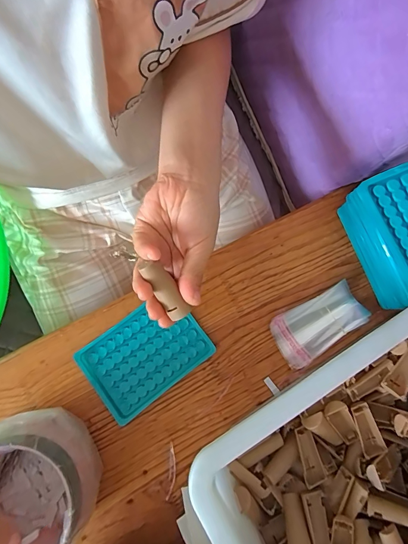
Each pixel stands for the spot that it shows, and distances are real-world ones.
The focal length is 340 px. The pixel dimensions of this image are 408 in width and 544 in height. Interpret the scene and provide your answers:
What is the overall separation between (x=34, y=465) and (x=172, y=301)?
26.3cm

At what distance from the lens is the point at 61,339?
409 mm

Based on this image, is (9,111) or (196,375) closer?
(9,111)

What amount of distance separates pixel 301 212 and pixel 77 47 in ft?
0.988

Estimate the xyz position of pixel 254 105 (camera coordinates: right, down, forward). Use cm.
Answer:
(8.0, -26.2, 51.6)

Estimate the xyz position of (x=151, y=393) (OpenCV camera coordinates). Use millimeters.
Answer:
(-58, 134, 401)

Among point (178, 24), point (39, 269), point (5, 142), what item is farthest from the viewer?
point (39, 269)

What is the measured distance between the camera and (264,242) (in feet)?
1.392

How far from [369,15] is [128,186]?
0.979 ft

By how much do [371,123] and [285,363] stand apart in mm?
276

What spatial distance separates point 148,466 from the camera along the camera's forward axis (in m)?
0.398

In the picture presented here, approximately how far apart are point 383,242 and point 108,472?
0.378m

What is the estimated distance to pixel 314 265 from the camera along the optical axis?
42.2cm

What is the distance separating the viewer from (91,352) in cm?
40.5

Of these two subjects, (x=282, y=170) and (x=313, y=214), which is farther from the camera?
(x=282, y=170)

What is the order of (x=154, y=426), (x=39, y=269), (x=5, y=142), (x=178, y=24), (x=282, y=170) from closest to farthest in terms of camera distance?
(x=178, y=24) < (x=5, y=142) < (x=154, y=426) < (x=39, y=269) < (x=282, y=170)

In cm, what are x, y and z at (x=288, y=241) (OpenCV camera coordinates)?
(10.6, -4.0, 42.3)

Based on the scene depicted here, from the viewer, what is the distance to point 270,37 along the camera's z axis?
0.405 meters

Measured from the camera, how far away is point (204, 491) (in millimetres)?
277

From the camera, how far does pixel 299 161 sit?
0.460m

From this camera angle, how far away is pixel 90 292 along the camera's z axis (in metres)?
0.455

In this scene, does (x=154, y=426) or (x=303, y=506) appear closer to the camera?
(x=303, y=506)

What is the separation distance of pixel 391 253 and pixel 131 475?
361 millimetres
